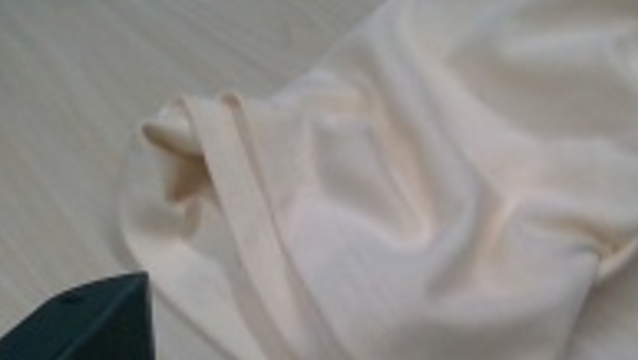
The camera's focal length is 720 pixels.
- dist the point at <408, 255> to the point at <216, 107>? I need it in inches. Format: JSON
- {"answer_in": 3.6}
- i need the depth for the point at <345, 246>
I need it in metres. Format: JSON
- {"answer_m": 0.216}
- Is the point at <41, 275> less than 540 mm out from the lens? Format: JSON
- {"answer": true}
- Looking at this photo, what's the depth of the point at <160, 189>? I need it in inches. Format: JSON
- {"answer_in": 10.0}
